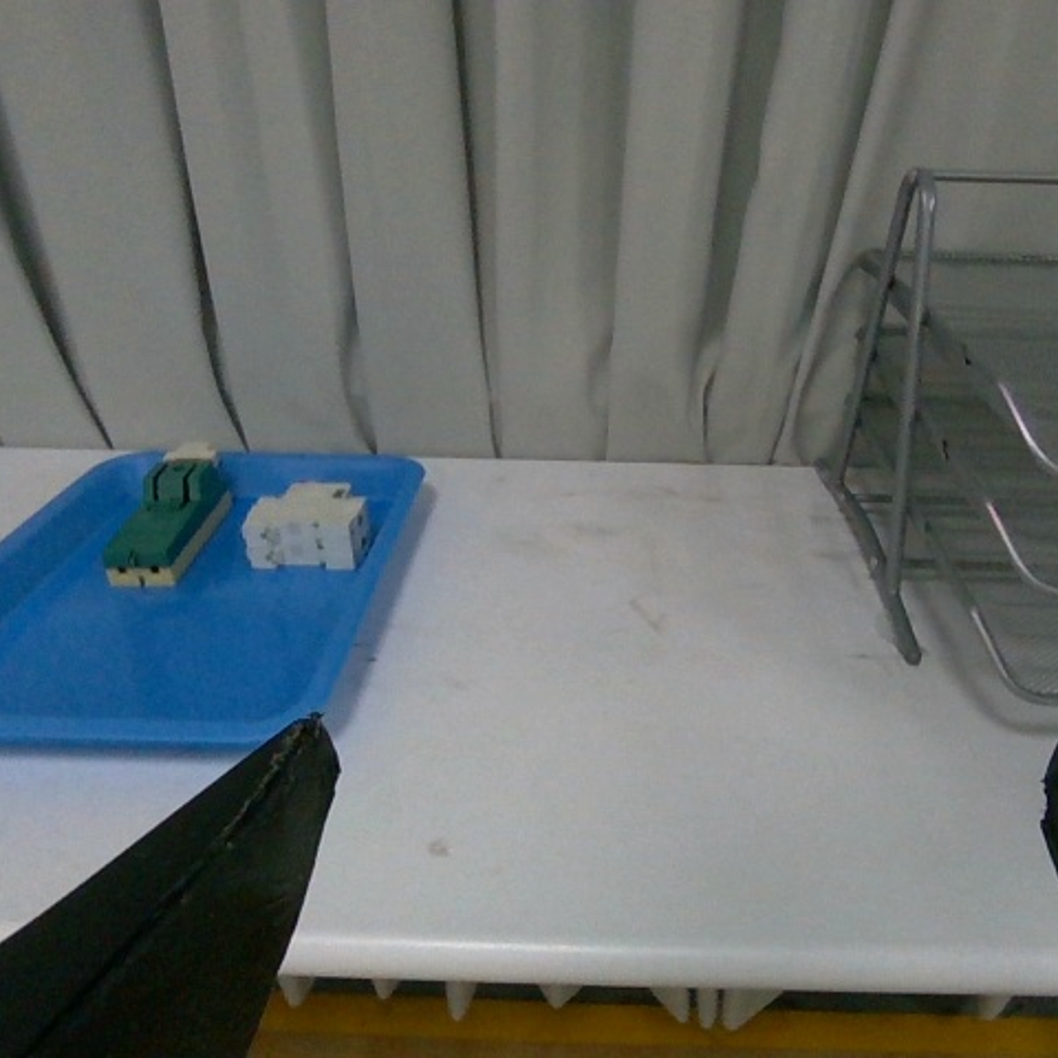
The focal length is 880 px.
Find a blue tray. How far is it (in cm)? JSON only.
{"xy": [25, 660], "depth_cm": 53.0}
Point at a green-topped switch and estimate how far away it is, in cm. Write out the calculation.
Location: (166, 519)
Edges: (122, 586), (213, 458)
Size in the image = √((213 - 122)² + (586 - 458)²) = 157 px
Real size ≈ 11.5 cm
Depth = focal length × real size / size in the image = 880 × 11.5 / 157 = 64.5 cm
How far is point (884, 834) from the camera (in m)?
0.426
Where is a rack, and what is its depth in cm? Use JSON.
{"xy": [931, 422], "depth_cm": 53.7}
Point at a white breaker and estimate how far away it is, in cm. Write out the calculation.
Location: (305, 530)
Edges: (243, 525), (369, 525)
Size in the image = 369 - 243 = 126 px
Real size ≈ 8.4 cm
Depth = focal length × real size / size in the image = 880 × 8.4 / 126 = 58.7 cm
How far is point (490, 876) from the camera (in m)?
0.401
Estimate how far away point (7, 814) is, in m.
0.427
